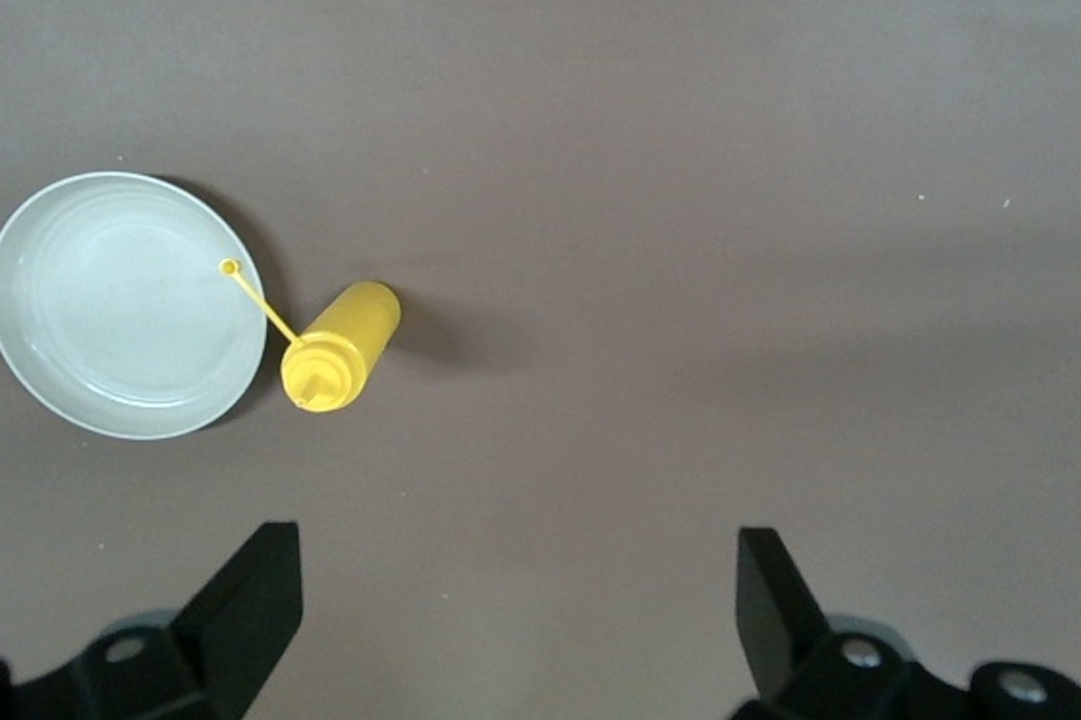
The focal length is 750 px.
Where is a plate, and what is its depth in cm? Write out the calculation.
Pixel: (120, 325)
Opposite edges: (126, 174), (126, 437)
Apparent span = 437 − 174 = 263 px
Physical span ≈ 19.8 cm
Depth = focal length × physical span / apparent span = 750 × 19.8 / 263 = 56.5 cm
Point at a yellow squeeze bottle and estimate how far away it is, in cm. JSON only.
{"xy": [331, 356], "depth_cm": 41.4}
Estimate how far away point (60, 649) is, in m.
0.618
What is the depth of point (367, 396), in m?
0.575
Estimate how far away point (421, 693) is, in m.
0.634
